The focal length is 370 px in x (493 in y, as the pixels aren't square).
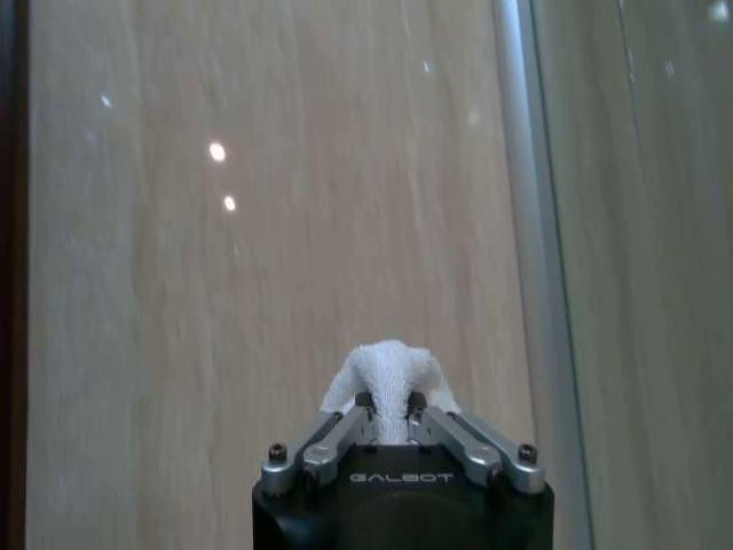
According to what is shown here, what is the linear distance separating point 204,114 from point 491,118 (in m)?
0.297

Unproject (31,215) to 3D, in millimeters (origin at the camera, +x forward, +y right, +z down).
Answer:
(291, -270, -39)

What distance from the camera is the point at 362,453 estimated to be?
0.144 metres

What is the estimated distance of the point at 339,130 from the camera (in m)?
0.364

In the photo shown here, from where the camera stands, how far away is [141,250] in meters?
0.307

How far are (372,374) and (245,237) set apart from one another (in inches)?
7.07

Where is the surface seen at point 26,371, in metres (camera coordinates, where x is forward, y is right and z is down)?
(0.279, -0.262, 0.052)

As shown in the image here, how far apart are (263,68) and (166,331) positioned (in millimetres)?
202

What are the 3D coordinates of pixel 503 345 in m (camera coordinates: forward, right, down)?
(0.378, 0.137, 0.049)

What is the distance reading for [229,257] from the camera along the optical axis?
1.063 feet

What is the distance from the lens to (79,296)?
0.961 ft

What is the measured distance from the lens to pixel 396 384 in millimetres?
202

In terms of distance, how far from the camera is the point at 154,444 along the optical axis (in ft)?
0.966

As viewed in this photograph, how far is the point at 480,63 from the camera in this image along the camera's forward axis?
16.38 inches

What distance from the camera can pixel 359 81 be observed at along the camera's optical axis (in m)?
0.376

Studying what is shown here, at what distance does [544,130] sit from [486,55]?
0.311ft

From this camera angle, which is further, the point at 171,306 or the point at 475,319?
the point at 475,319

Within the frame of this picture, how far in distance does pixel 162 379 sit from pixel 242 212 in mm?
124

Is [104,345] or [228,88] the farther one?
[228,88]

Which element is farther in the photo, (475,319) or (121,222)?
(475,319)

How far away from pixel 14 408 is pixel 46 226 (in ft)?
0.349
